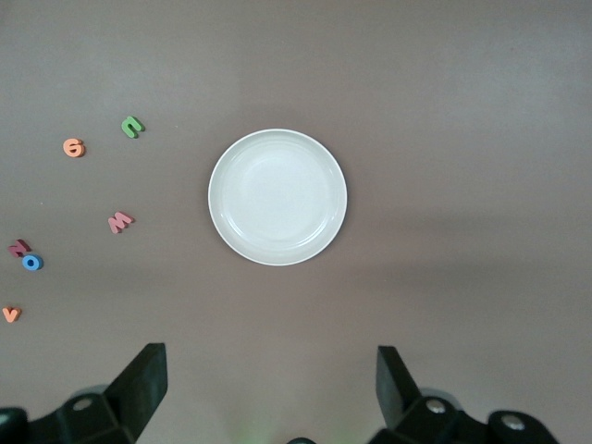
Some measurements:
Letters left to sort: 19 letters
Compute the norm of the vector from the beige plate at (x=278, y=197) to the spot at (x=504, y=203). Reply in plain English.
Just about 34.1 centimeters.
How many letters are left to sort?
There are 19 letters left to sort.
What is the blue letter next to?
The blue letter is next to a dark red letter.
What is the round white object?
A plate
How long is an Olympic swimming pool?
50 metres
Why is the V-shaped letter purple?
The V-shaped letter isn't purple, it's orange.
What's the length of the vector from the spot at (x=43, y=127) to the spot at (x=265, y=396)? Reply in plain English.
It's about 54.7 centimeters.
Depth estimate for the spot at (x=265, y=396), please. Reply in plain English.
61.8 centimeters from the camera.
